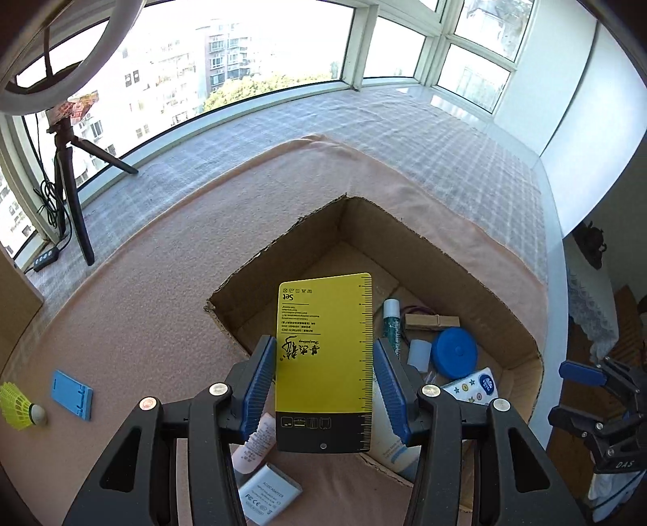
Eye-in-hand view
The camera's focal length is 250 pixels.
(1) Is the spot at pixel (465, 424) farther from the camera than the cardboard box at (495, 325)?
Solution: No
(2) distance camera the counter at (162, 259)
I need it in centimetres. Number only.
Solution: 23.6
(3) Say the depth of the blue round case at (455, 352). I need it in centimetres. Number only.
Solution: 19.9
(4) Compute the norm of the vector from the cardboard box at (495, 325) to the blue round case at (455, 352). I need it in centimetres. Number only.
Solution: 5.1
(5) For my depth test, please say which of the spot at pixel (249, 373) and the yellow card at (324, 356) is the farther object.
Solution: yellow card at (324, 356)
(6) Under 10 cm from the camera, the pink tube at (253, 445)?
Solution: No
